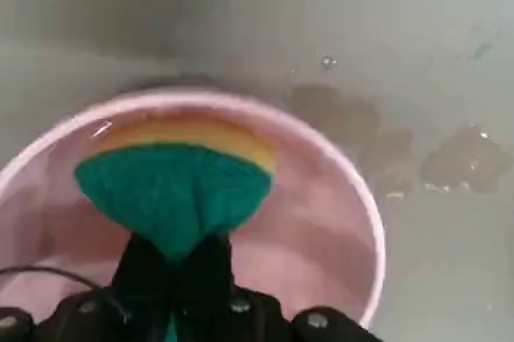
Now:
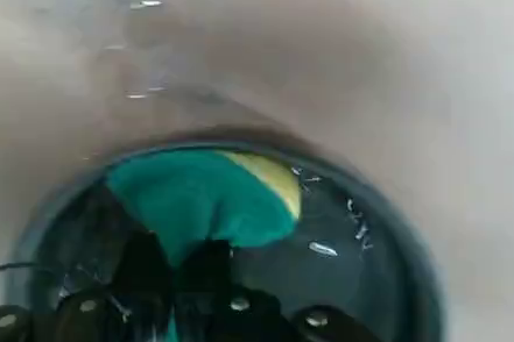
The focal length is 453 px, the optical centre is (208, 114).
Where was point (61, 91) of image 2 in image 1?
out of view
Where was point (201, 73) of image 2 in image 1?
out of view
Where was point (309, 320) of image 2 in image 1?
on the gripper
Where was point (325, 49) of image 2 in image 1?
out of view
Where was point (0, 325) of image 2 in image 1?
on the gripper
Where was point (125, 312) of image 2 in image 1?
on the gripper
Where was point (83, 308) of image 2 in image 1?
on the gripper
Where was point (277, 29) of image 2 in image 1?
out of view
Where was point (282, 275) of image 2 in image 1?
out of view
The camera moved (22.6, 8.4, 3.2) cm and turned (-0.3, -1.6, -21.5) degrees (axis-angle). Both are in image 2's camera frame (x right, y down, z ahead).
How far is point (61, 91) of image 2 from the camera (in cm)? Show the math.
Match in image 1: out of view, so can't triangulate
Estimated depth ≈ 16.9 cm
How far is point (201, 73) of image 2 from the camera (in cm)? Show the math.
Match in image 1: out of view, so can't triangulate
Estimated depth ≈ 16.2 cm
